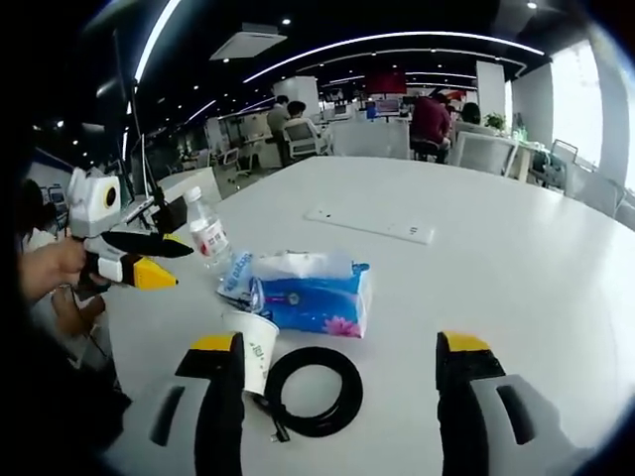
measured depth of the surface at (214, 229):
0.31 m.
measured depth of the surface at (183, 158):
3.94 m.
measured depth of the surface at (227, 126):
4.23 m.
